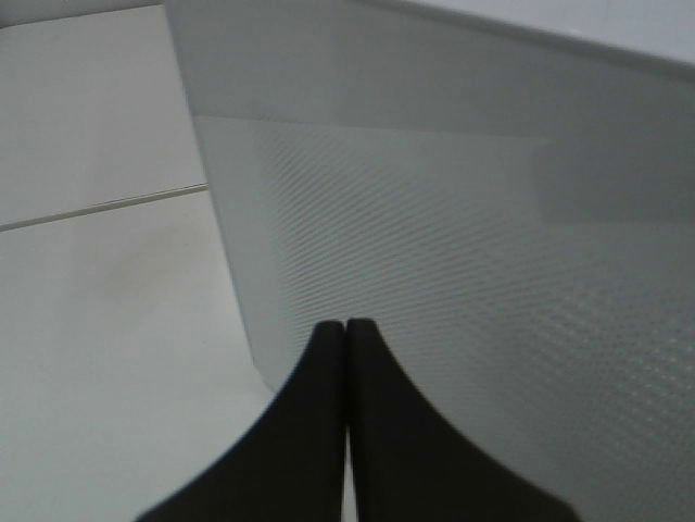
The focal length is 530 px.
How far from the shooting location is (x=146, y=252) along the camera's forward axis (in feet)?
1.569

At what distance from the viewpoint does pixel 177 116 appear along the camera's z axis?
27.17 inches

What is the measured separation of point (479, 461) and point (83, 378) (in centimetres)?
37.0

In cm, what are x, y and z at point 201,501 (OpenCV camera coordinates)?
(-1.6, 2.9, 6.0)

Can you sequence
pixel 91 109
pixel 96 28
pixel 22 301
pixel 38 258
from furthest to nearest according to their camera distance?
pixel 96 28 > pixel 91 109 > pixel 38 258 > pixel 22 301

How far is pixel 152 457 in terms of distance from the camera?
32.0 cm

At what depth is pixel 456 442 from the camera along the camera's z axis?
0.072 meters

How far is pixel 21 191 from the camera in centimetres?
58.4

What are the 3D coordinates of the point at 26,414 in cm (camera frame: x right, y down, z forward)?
(-20.9, 11.6, 35.4)

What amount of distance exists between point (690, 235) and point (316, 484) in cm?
8.0

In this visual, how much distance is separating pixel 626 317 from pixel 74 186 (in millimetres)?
586

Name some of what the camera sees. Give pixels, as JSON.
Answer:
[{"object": "door", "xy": [489, 251]}]

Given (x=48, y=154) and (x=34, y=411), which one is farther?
(x=48, y=154)

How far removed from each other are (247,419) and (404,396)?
0.271 metres

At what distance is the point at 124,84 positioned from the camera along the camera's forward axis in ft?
2.602

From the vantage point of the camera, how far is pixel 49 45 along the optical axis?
37.06 inches

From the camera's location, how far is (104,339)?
40.0 cm

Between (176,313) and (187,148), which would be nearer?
(176,313)
